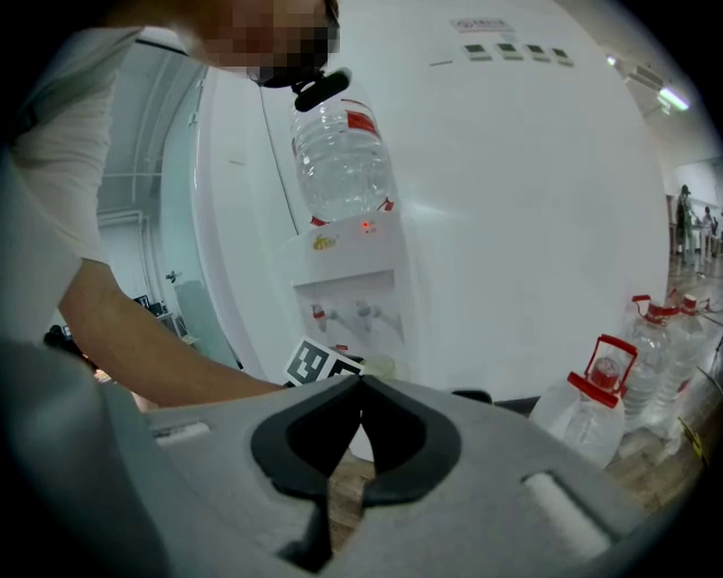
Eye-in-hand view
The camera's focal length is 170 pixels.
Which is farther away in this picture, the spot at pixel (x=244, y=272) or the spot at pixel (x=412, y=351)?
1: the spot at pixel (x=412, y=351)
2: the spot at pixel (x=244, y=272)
2: the spot at pixel (x=244, y=272)
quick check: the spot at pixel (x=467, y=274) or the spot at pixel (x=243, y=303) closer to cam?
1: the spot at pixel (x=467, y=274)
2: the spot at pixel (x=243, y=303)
1: the spot at pixel (x=467, y=274)
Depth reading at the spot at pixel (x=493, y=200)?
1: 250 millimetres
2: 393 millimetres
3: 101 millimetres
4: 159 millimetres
2: 393 millimetres
